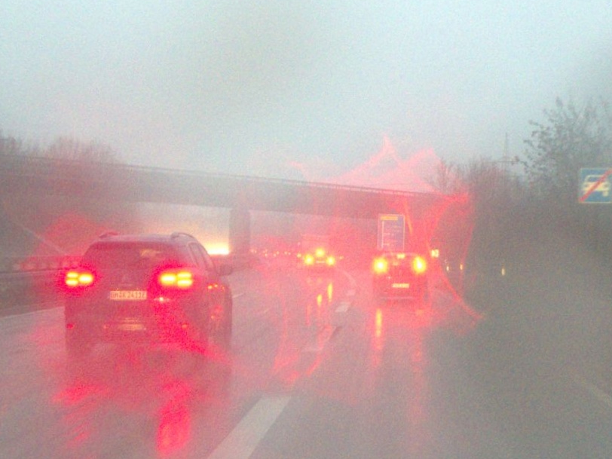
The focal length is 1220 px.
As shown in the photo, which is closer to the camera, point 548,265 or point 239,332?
point 239,332

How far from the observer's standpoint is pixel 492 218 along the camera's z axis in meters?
21.8

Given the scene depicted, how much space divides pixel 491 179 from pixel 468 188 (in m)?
0.47

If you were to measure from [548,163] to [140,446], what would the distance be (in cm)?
990

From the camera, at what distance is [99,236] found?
15128 mm

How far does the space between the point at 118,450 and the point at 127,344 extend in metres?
1.23

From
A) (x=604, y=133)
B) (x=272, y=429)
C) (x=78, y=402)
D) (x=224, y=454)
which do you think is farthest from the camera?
(x=604, y=133)

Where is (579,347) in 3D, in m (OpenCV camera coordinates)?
(4.90, 2.01, 21.44)

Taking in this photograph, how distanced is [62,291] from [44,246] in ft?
1.81

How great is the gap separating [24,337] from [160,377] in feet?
5.57

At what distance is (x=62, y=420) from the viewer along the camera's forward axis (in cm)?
1483

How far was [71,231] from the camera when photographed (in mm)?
15096

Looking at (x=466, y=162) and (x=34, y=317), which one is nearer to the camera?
(x=34, y=317)

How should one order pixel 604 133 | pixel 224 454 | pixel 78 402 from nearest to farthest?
pixel 224 454 → pixel 78 402 → pixel 604 133

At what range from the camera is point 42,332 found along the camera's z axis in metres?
15.2

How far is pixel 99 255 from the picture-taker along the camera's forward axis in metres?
15.2

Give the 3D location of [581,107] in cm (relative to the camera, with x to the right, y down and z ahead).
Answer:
(493, -209, 2151)

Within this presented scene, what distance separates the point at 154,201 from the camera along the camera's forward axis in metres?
15.2

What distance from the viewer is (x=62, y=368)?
49.6ft

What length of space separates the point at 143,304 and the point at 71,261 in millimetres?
999

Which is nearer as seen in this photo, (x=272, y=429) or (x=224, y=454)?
(x=224, y=454)

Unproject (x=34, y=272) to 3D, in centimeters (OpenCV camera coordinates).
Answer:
(-322, 49, 1494)

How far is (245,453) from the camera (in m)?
9.14
